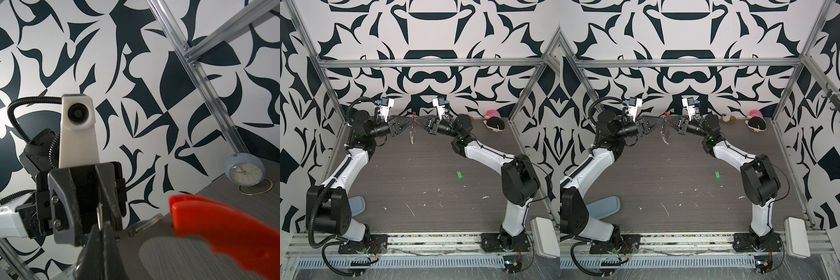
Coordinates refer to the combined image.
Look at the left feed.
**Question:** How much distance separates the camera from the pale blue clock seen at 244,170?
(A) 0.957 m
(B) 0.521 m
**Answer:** B

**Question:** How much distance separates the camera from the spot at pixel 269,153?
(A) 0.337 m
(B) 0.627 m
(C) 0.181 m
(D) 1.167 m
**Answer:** B

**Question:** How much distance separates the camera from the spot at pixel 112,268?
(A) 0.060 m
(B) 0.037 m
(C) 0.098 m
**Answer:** A

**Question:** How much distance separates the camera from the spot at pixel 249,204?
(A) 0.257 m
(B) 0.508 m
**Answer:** B

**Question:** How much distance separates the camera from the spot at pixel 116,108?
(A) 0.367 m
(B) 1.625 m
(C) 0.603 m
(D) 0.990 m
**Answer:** C

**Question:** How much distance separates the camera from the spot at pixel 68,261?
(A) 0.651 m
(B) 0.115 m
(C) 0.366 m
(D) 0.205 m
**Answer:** A

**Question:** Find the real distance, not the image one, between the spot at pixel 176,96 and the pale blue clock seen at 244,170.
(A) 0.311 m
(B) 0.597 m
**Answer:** A

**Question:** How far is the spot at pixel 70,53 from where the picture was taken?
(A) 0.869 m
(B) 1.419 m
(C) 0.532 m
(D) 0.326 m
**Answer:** C

